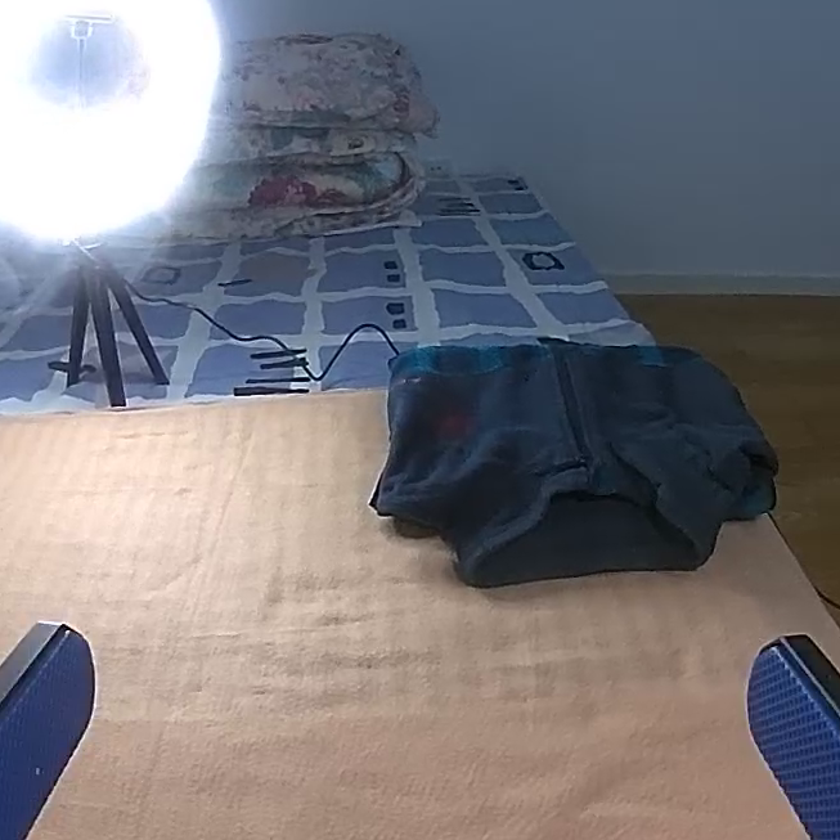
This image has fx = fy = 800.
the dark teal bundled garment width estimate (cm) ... 29.8
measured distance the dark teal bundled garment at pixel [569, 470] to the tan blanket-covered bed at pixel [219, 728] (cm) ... 30.2
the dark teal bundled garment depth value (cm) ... 56.9
